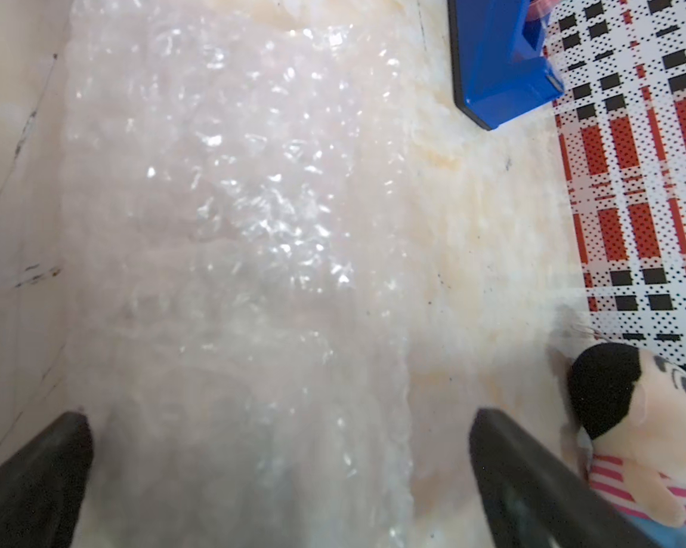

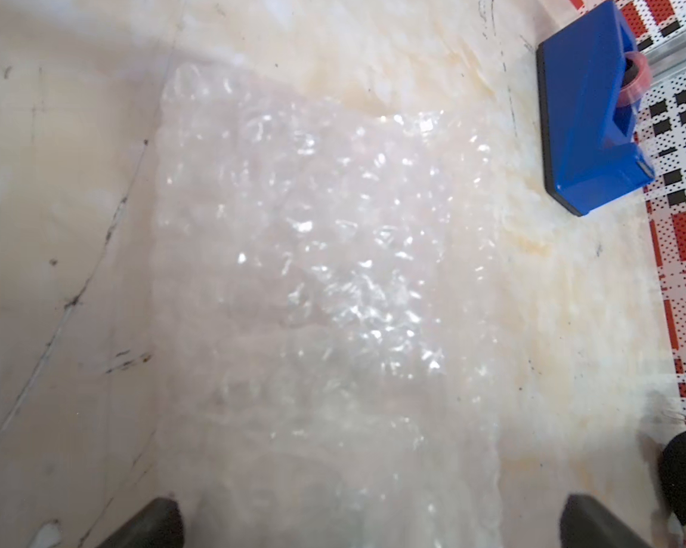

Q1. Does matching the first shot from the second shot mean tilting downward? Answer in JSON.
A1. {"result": "yes"}

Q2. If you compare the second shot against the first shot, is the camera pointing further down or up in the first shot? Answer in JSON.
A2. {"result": "down"}

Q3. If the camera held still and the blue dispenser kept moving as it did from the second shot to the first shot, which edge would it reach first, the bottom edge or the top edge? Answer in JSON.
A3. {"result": "the top edge"}

